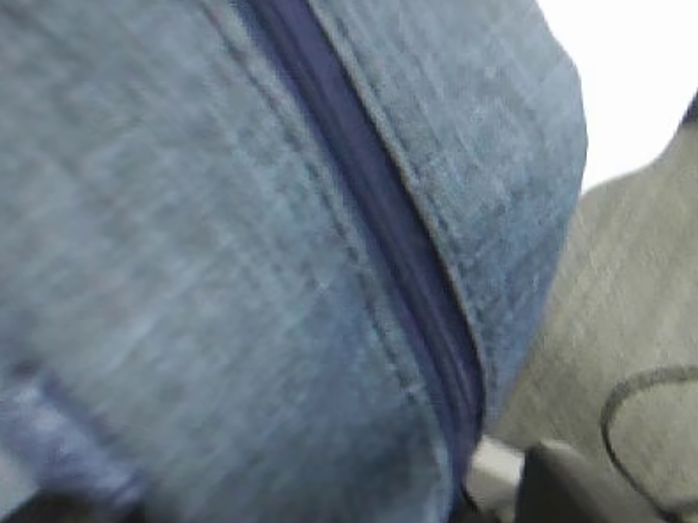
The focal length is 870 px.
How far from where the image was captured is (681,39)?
0.380m

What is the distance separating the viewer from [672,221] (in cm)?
127.7

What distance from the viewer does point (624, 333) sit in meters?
1.218

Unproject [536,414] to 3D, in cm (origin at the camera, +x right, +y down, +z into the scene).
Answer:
(24.1, 19.7, 113.9)

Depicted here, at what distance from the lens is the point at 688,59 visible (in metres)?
0.380

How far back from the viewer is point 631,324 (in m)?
1.225

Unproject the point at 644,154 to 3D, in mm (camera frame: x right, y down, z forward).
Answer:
(120, -44, 361)

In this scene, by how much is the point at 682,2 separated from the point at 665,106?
0.169ft

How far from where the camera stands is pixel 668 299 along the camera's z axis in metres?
1.257

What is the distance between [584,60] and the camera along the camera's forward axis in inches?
14.08

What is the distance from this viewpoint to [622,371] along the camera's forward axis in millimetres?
1207

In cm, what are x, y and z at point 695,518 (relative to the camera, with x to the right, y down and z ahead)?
(19.3, 14.3, 49.9)

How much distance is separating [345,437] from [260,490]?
13 millimetres

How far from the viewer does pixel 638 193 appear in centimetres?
125.8
